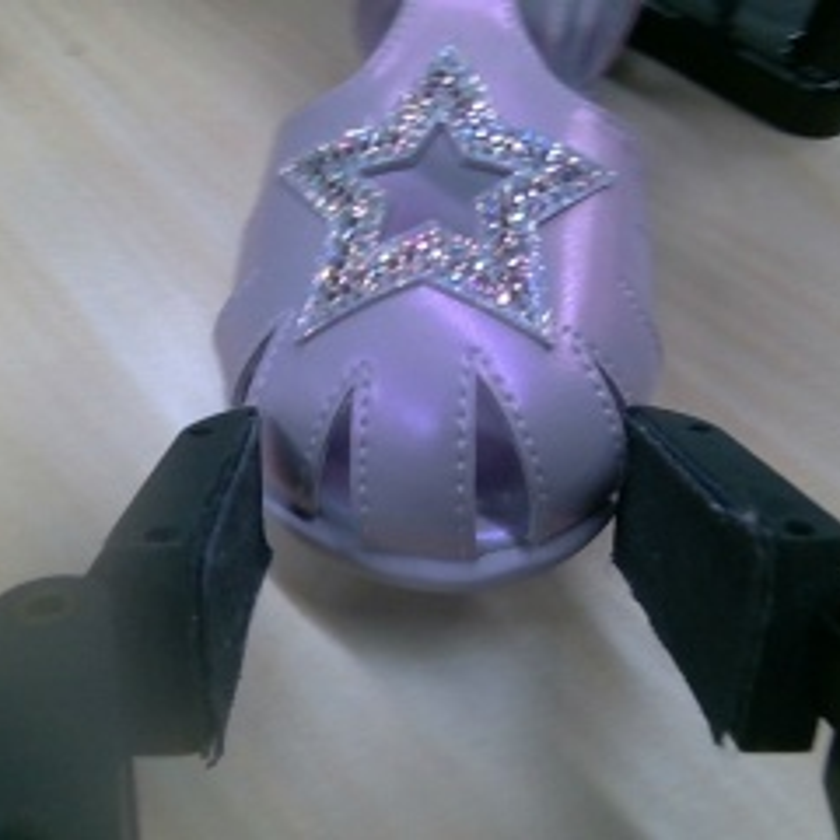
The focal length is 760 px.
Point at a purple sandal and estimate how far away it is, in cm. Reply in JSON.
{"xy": [439, 341], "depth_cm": 8.5}
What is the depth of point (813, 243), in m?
0.162
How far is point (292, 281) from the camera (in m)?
0.094
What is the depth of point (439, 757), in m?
0.112
